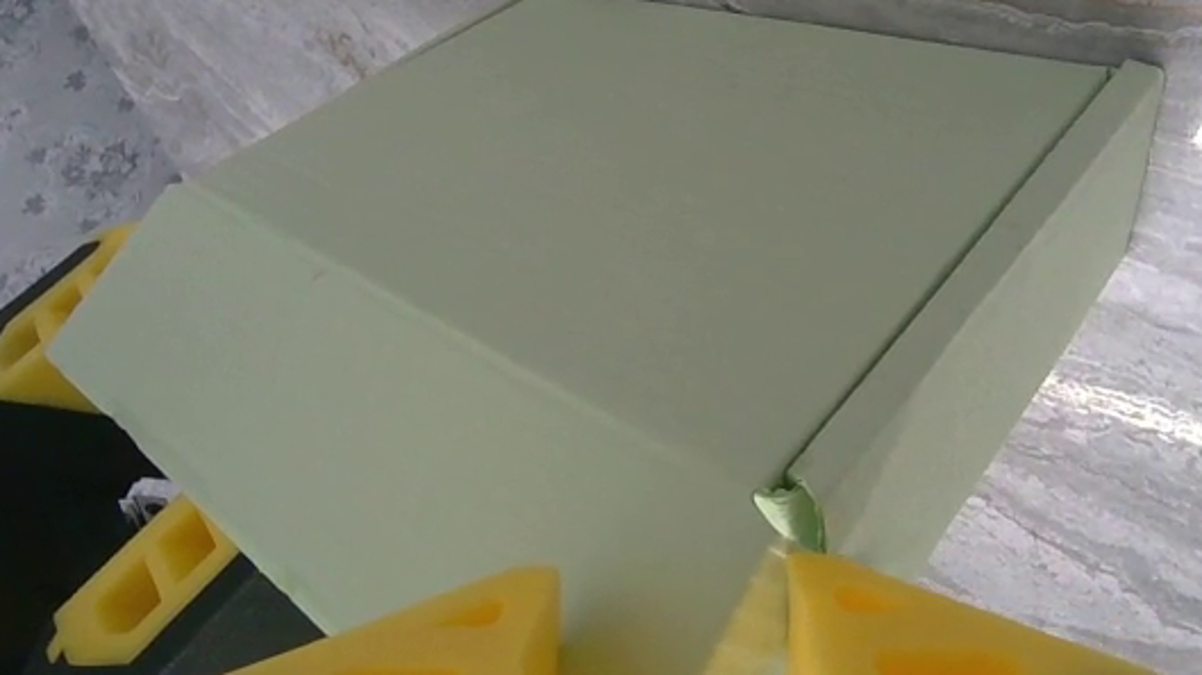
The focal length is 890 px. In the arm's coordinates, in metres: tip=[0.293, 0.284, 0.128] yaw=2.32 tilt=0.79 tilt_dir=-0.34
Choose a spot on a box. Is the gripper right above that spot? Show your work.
Box: at (655, 221)
Spot straight below the gripper: (667, 602)
Gap right in the image ≈ -0.041 m
Gap up in the image ≈ 0.000 m
Image right, in the arm's axes = (cos(yaw), sin(yaw)) = (cos(2.32), sin(2.32)) = (-0.681, 0.732)
Image up, in the arm's axes = (-sin(yaw), cos(yaw)) = (-0.732, -0.681)
Move = gap right × image right + gap up × image up = -0.041 × (-0.681, 0.732) + 0.000 × (-0.732, -0.681) = (0.028, -0.030) m
Target = tip + move = (0.293, 0.284) + (0.028, -0.030) = (0.321, 0.254) m
Distance to move = √(0.028² + (-0.030)²) = 0.041 m
Lined up (within 0.02 m)? 0.041 ≥ 0.02, so no
